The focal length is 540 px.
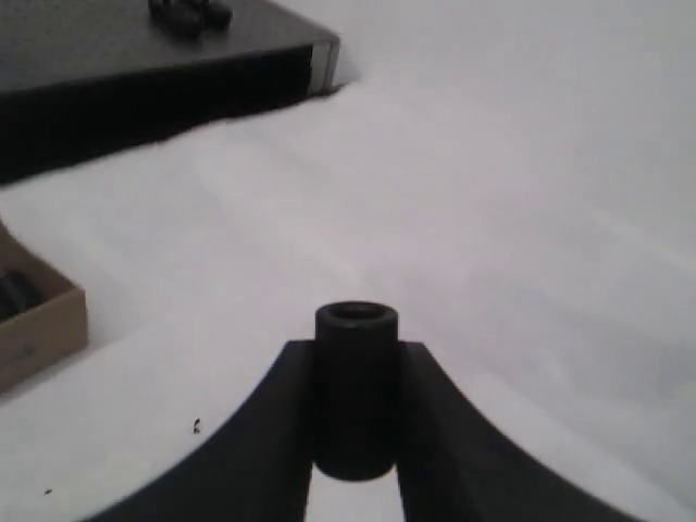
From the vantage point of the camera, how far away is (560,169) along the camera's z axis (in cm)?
69.5

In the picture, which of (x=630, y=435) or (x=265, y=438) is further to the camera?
(x=630, y=435)

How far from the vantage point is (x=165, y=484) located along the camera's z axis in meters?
0.066

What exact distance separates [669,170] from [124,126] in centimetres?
63.9

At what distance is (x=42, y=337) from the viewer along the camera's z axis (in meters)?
0.371

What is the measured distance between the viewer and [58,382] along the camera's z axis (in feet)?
1.274

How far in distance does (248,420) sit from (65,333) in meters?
0.354

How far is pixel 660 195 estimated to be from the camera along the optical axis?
2.092 ft

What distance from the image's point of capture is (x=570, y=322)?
50.6cm

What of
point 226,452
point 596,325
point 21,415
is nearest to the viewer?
point 226,452

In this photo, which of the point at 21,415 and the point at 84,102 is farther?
the point at 84,102

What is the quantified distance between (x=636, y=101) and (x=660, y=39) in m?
0.068

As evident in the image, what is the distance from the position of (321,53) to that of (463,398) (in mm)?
780

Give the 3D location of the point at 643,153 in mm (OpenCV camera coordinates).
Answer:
(343, -98, 632)

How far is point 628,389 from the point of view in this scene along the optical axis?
45.6 cm

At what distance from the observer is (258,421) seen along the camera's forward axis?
0.271 ft

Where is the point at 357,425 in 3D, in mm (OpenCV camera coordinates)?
(2, 38, 107)
